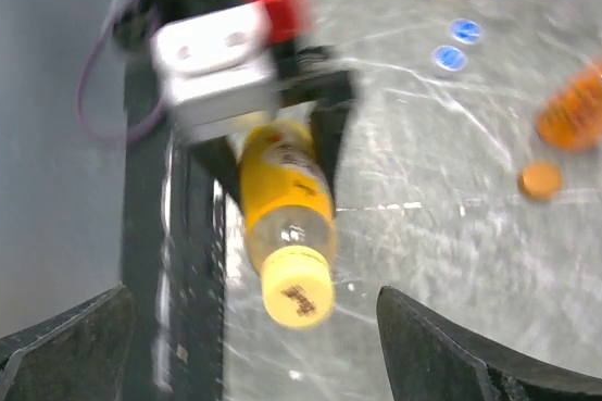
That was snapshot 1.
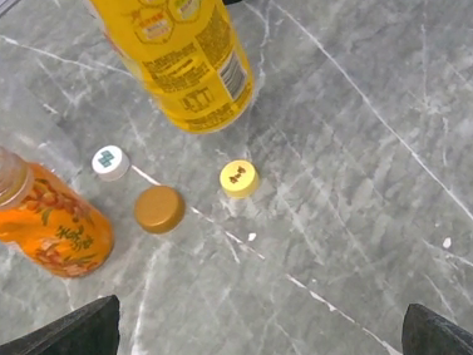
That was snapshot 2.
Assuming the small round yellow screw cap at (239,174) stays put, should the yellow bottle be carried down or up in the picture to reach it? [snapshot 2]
down
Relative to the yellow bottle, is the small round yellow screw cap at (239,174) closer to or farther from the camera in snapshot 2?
farther
